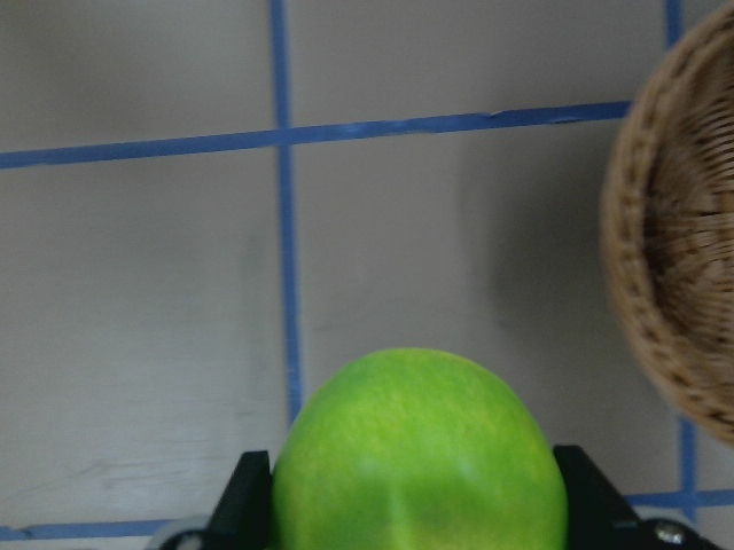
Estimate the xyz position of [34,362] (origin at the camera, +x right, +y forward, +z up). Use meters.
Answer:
(-0.210, 0.334, -0.054)

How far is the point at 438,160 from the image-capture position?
320 millimetres

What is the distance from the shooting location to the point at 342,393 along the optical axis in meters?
0.148

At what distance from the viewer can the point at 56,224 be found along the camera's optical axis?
330 mm

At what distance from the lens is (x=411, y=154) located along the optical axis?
32.0 centimetres

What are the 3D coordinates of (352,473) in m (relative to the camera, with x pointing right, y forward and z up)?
(-0.004, 0.128, -0.047)

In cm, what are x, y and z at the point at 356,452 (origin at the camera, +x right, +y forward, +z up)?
(-0.3, 13.2, -4.4)

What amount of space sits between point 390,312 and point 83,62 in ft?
0.797

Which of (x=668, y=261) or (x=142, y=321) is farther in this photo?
(x=142, y=321)

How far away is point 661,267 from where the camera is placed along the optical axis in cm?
30.1

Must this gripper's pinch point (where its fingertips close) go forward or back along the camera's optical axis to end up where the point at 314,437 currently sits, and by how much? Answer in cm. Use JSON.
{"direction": "back", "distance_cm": 2.3}

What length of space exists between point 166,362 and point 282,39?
0.689ft

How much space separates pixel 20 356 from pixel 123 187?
12.6 centimetres

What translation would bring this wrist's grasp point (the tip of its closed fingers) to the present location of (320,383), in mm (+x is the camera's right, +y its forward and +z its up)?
(-42, 168, -8)

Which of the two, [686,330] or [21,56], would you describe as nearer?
[686,330]

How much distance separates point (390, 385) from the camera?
0.145m

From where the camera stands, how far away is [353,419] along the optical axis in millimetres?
138

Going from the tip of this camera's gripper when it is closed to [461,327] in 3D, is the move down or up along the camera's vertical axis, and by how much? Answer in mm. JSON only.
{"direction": "up", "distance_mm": 27}

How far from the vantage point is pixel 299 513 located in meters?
0.126

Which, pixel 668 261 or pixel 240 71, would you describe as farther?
pixel 240 71

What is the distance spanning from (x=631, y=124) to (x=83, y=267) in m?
0.317

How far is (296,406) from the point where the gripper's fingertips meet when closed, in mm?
180

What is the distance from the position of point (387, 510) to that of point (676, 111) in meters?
0.252

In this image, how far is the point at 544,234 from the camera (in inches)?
12.57

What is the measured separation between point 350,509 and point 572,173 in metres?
0.257
